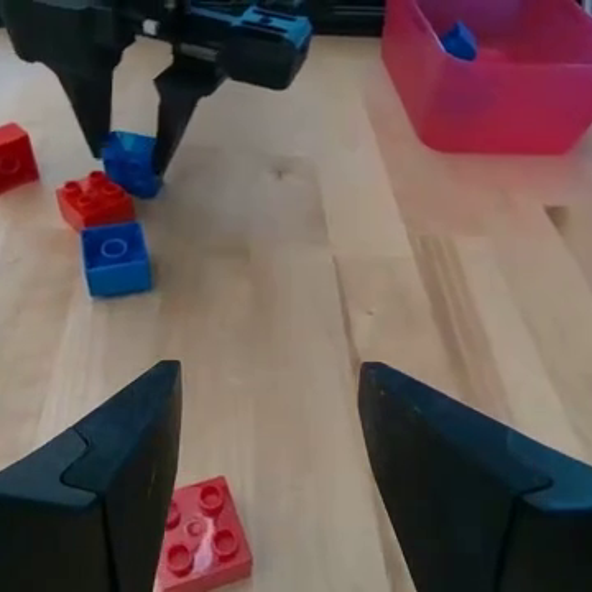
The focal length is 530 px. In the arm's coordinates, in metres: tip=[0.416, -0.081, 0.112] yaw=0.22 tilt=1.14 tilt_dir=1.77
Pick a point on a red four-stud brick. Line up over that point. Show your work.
Red four-stud brick: at (203, 535)
Where the gripper would land: (241, 560)
Offset right in the image ≈ -0.013 m
Offset up in the image ≈ 0.008 m
Image right, in the arm's axes = (cos(yaw), sin(yaw)) = (cos(0.22), sin(0.22)) = (0.976, 0.218)
Image up, in the arm's axes = (-sin(yaw), cos(yaw)) = (-0.218, 0.976)
Move = offset right × image right + offset up × image up = -0.013 × (0.976, 0.218) + 0.008 × (-0.218, 0.976) = (-0.014, 0.005) m
Target = tip + move = (0.416, -0.081) + (-0.014, 0.005) = (0.402, -0.076) m
Length of the move = √((-0.014)² + 0.005²) = 0.015 m
Already lined up (within 0.02 m)? 0.015 < 0.02, so yes
